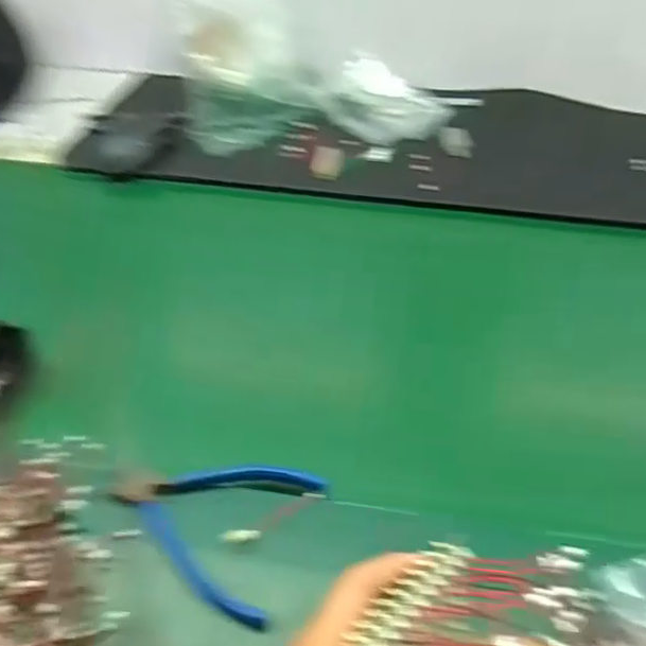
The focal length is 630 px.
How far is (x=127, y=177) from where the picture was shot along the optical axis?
2.488 feet

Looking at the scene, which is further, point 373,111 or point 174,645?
point 373,111

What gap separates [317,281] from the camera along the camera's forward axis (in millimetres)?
1051

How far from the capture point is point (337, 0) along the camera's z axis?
100.1 centimetres

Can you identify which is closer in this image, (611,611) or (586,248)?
(611,611)

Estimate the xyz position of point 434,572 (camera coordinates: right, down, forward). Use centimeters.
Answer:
(5.4, 12.0, 30.2)

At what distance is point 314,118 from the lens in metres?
0.825

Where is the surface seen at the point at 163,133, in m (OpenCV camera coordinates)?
(-0.194, -0.232, 0.767)

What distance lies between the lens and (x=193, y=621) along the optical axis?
357 millimetres

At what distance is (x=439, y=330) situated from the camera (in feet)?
3.345

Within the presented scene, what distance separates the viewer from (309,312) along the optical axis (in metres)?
1.049

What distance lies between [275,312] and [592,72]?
61.1 cm

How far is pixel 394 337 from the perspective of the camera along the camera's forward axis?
1038 mm

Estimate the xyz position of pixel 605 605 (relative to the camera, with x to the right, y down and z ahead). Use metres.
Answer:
(0.163, 0.163, 0.362)

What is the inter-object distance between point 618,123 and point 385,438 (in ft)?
1.928

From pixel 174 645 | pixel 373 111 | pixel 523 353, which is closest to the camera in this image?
pixel 174 645

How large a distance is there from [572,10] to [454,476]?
0.729 metres

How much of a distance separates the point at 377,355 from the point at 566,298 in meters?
0.307

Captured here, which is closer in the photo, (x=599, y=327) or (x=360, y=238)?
(x=599, y=327)

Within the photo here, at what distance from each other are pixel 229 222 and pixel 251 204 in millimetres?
47

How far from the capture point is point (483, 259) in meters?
1.004

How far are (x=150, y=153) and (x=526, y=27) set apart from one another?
2.042 feet

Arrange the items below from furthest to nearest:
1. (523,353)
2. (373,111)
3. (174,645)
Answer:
(523,353)
(373,111)
(174,645)
